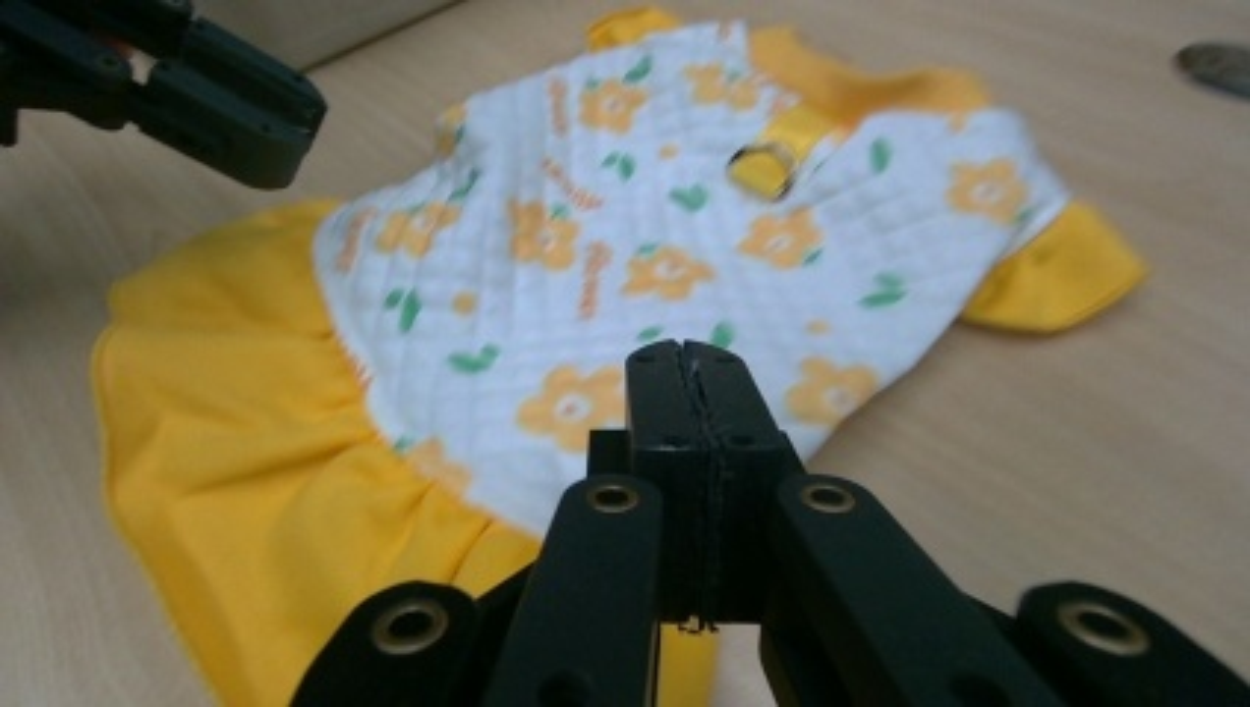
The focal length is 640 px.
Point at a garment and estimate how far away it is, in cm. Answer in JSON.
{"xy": [361, 352], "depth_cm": 19.7}
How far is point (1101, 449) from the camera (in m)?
0.182
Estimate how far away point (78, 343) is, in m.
0.223
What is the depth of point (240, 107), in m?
0.186
